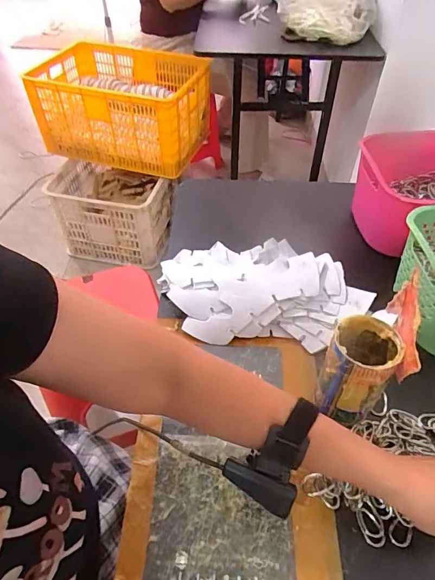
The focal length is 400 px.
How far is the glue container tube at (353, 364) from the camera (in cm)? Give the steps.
Opposite edges: (378, 319), (330, 418)
True span: about 11.9 cm
Span in pixels = sqrt((378 - 330)^2 + (418 - 319)^2) = 110 px
Distance from the camera = focal length * true span / span in pixels = 400 * 11.9 / 110 = 43.3 cm
